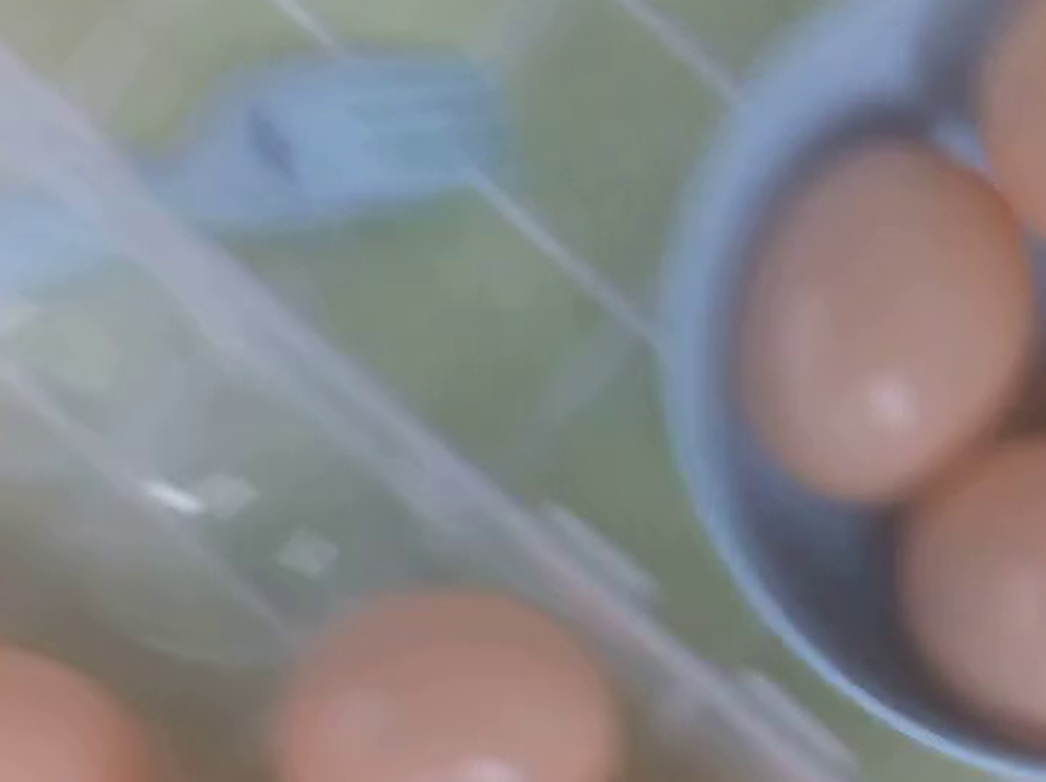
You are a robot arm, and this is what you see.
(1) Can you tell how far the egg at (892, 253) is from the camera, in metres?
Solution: It's about 0.279 metres away.
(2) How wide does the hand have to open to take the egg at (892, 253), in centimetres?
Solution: About 5.3 centimetres, judging by the image.
